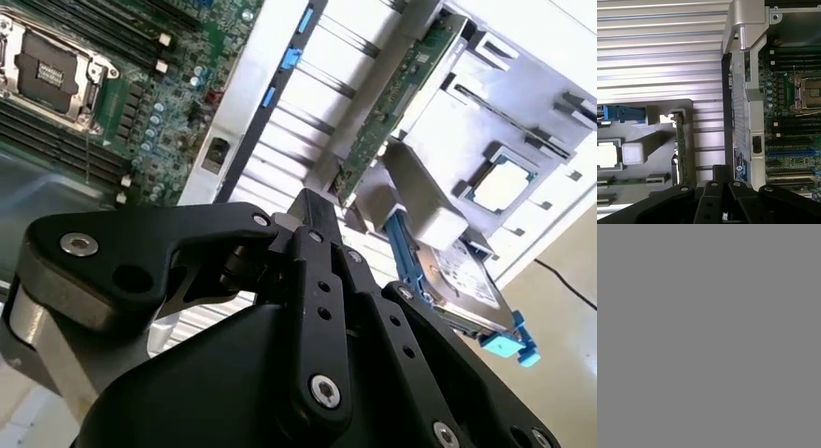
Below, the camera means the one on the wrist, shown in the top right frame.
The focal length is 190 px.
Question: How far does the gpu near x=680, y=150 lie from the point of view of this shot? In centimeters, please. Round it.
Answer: 31 centimeters.

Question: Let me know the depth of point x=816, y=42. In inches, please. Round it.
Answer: 14 inches.

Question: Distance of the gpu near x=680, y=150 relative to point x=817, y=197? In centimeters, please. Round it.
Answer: 29 centimeters.

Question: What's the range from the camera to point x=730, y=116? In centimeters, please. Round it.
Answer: 36 centimeters.

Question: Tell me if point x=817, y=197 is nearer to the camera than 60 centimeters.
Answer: Yes.

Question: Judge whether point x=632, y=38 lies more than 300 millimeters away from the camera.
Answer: Yes.

